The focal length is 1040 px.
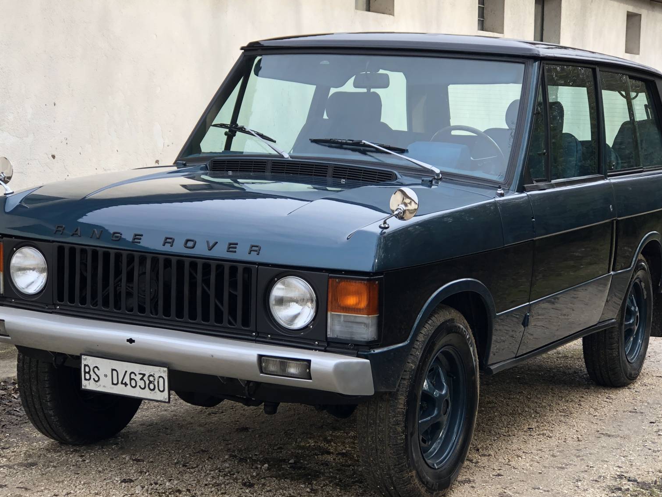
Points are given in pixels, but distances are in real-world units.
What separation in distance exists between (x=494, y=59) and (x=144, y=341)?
2.27 meters

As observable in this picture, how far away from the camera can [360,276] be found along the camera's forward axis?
12.2ft

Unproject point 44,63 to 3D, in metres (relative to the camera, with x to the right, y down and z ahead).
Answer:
(-2.33, -1.51, 8.46)

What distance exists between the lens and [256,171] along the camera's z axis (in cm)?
487

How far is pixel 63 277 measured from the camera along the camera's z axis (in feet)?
13.8

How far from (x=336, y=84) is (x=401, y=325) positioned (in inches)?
66.2

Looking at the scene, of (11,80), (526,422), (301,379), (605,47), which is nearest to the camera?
(301,379)

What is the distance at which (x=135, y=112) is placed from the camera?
9.48m

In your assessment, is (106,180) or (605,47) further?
(605,47)

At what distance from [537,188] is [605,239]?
3.02 ft

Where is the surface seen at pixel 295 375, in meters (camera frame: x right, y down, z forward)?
(-0.13, 0.45, 3.72)

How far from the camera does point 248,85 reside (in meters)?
5.39

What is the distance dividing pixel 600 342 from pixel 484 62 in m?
2.07

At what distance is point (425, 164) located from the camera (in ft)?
15.6

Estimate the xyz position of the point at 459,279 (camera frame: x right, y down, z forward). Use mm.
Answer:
(527, 126, 4270)

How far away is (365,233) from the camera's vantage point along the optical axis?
148 inches

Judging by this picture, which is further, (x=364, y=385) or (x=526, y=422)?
(x=526, y=422)

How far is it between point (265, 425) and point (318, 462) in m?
0.66

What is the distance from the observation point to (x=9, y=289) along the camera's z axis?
14.3 feet

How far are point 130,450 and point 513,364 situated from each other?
1.89 metres

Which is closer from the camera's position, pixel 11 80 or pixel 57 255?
pixel 57 255

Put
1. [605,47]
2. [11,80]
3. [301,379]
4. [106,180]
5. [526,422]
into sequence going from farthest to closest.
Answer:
[605,47] → [11,80] → [526,422] → [106,180] → [301,379]

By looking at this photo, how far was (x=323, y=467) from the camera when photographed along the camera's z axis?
4.79 meters
